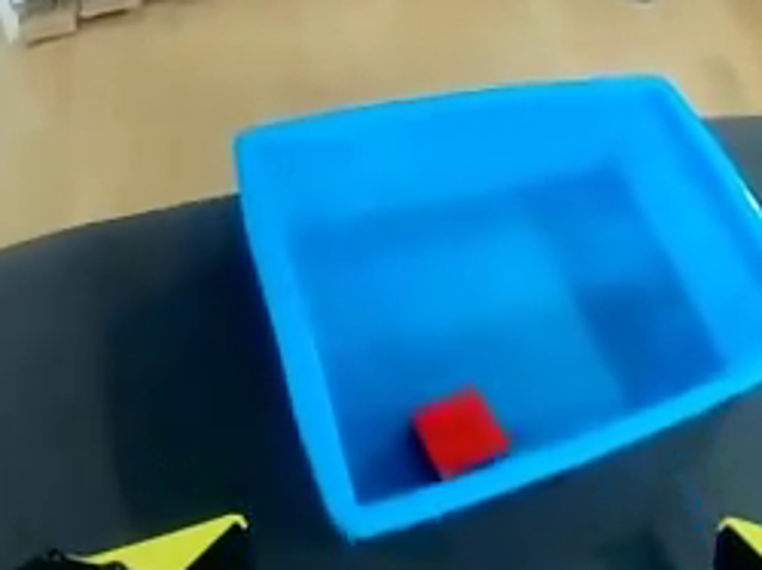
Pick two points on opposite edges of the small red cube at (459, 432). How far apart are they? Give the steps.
True span ~ 3.0 cm
Edge pixels: (425, 450), (493, 416)
Span in the image = sqrt((493 - 425)**2 + (450 - 416)**2) = 76 px
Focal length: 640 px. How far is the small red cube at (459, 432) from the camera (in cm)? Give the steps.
Depth = focal length * true span / span in the image = 640 * 3.0 / 76 = 25.3 cm
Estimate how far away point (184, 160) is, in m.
1.165
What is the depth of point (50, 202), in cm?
105.4
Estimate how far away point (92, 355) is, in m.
0.258
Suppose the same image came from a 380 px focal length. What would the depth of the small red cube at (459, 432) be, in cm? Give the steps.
Depth = focal length * true span / span in the image = 380 * 3.0 / 76 = 15.0 cm
